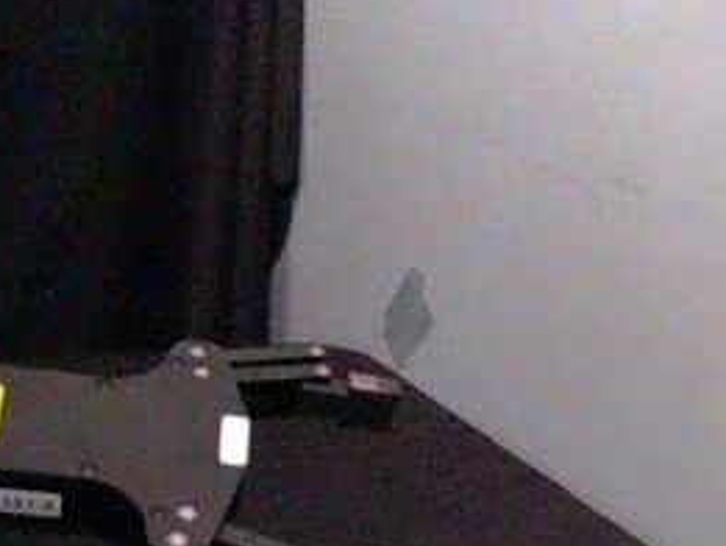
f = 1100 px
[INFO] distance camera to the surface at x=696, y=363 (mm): 550
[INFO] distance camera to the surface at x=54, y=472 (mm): 307
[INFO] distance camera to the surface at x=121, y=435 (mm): 323
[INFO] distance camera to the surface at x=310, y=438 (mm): 690
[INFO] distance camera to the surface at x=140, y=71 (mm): 955
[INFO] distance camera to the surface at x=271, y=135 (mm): 954
